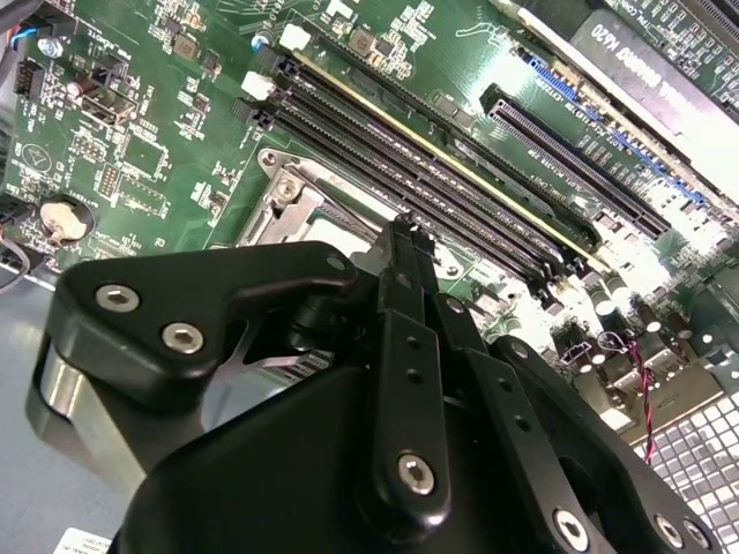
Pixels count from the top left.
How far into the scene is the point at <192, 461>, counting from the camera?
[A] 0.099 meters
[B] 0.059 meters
[B]

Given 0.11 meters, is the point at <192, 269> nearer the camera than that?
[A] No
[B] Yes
[B]

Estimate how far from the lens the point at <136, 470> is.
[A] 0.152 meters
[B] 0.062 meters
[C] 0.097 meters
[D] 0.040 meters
[B]

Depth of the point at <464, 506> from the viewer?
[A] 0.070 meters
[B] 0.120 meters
[A]

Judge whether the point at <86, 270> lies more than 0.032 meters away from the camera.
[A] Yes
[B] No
[A]

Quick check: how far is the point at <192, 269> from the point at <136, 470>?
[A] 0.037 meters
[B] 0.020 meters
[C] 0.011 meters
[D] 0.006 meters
[A]

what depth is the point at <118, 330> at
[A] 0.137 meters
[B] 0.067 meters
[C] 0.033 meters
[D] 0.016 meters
[B]

